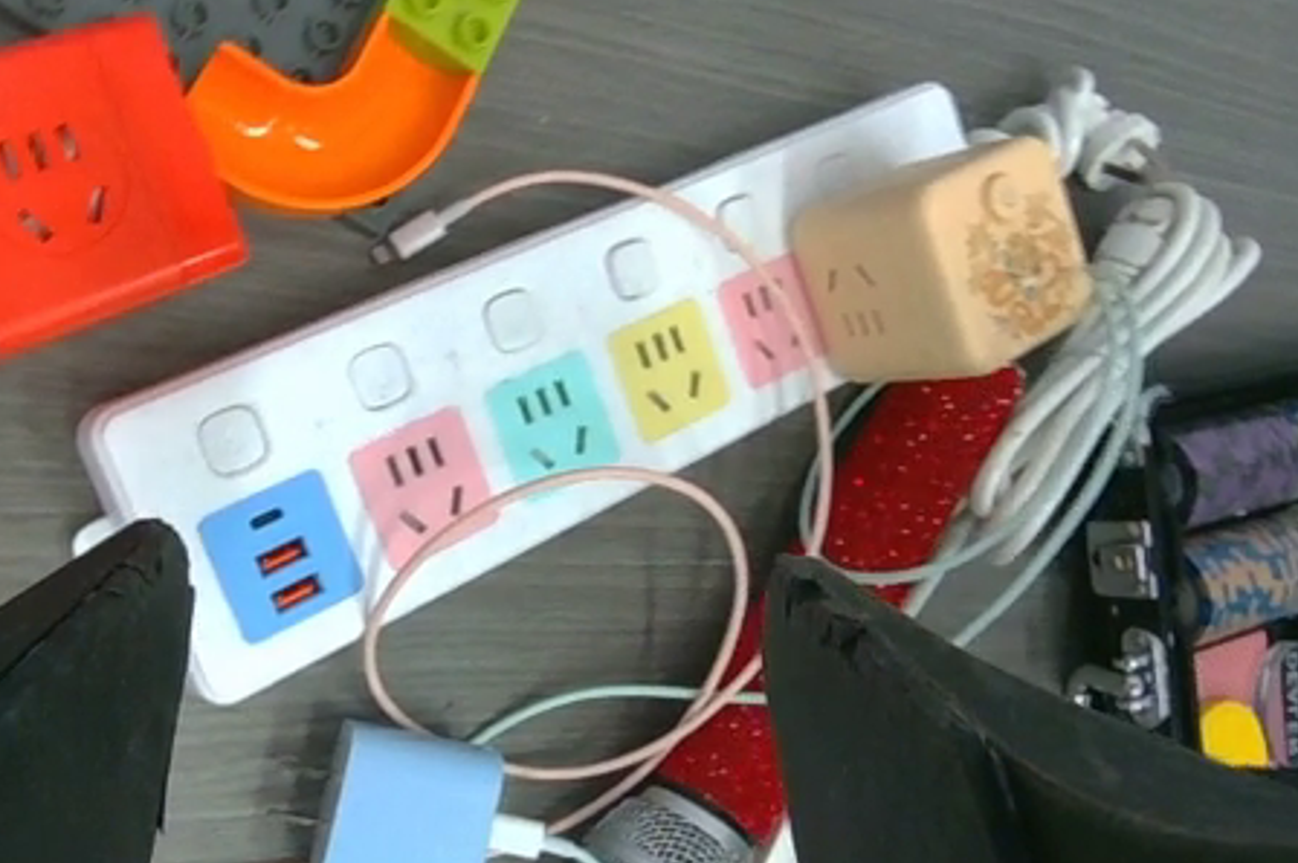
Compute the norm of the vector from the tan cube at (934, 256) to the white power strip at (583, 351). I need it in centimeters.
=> ~9.8 cm.
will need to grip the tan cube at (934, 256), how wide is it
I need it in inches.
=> ~3.0 in.
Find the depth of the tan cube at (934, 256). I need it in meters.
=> ~0.337 m.
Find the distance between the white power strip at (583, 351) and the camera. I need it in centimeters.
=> ~35.2 cm.
